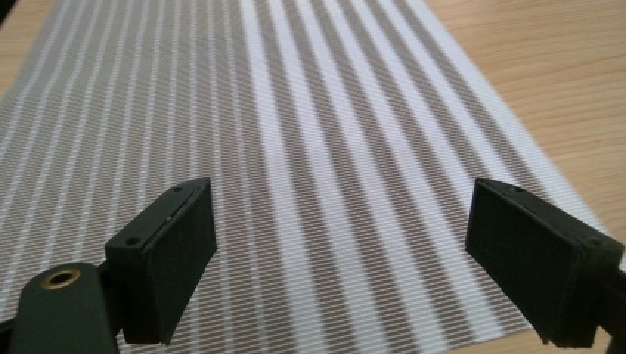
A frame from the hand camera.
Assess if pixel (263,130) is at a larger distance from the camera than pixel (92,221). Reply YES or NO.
YES
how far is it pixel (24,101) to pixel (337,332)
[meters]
About 0.227 meters
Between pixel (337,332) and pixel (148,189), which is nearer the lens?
Pixel (337,332)
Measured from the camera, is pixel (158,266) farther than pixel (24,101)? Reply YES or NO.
NO
